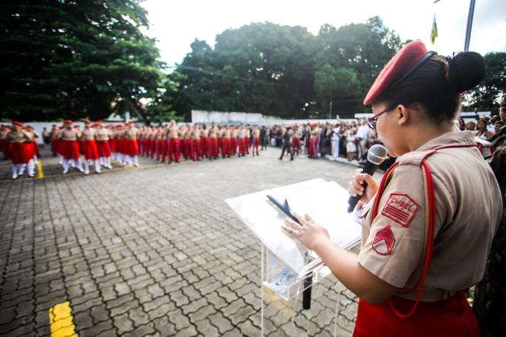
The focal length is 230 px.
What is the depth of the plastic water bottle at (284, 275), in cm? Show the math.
Edge pixels: (284, 268), (284, 283)
Physical span ≈ 13.6 cm
Apparent span = 283 - 268 = 15 px
Depth = focal length · physical span / apparent span = 230 · 13.6 / 15 = 208.5 cm
